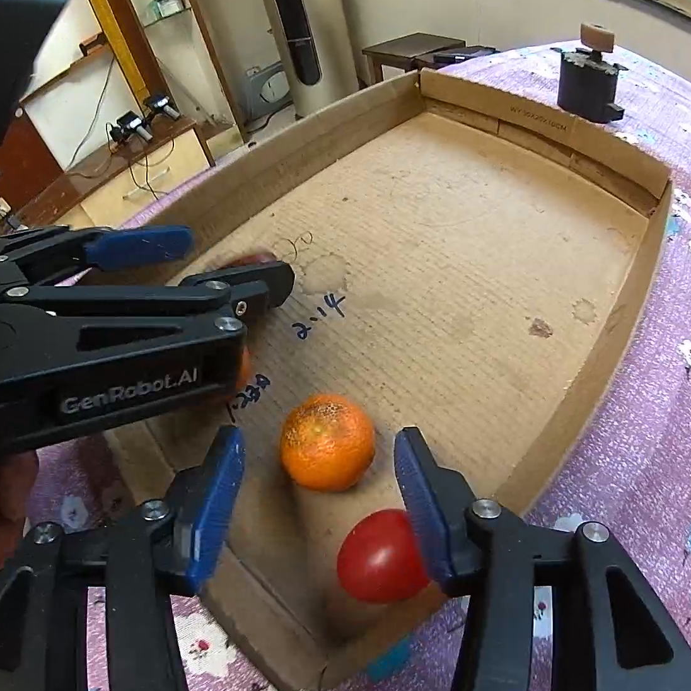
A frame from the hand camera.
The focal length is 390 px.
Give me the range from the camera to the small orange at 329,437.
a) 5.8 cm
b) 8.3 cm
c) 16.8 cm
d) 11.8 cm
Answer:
d
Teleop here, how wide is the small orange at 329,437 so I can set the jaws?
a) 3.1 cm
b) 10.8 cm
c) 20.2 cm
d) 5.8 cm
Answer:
a
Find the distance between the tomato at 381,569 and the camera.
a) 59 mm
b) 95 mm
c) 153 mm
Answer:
b
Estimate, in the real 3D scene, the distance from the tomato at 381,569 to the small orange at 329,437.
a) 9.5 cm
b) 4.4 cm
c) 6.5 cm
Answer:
b
